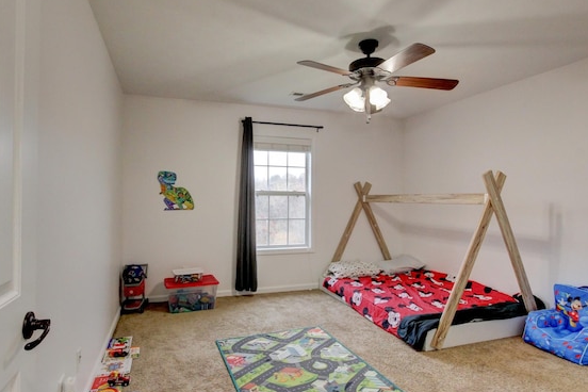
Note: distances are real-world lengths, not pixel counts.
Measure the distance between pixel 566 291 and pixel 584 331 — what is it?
36 centimetres

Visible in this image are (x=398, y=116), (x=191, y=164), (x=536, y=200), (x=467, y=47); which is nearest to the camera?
(x=467, y=47)

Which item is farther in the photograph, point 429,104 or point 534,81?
point 429,104

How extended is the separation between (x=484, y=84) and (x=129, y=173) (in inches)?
157

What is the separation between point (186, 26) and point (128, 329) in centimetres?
264

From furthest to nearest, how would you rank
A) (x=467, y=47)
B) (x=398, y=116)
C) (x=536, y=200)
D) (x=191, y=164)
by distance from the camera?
(x=398, y=116) > (x=191, y=164) > (x=536, y=200) > (x=467, y=47)

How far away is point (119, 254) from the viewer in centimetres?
364

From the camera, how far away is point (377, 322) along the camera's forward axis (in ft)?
10.9

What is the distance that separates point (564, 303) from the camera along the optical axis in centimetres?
293

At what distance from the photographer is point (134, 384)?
2210mm

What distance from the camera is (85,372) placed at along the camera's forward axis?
80.1 inches

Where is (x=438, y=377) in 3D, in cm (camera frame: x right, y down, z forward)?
(99, 125, 238)

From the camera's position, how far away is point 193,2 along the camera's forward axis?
2.14 metres

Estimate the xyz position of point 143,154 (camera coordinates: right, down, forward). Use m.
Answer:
(-1.75, -0.47, 3.95)

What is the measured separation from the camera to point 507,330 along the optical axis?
3.11 m

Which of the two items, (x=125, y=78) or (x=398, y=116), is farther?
(x=398, y=116)

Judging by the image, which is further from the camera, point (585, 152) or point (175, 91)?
point (175, 91)

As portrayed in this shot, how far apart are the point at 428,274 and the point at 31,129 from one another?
4501 millimetres

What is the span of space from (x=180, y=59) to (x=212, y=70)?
0.34m

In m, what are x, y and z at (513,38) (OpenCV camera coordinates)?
(1.65, -1.18, 2.63)

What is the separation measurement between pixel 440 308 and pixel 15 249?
3.30 m

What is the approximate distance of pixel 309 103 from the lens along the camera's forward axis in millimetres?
4382

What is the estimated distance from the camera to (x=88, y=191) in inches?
83.6
